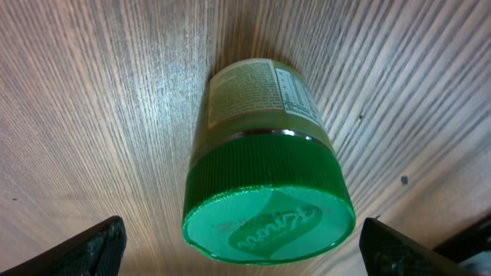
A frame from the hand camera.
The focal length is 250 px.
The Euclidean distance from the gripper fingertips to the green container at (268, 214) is 16 mm.
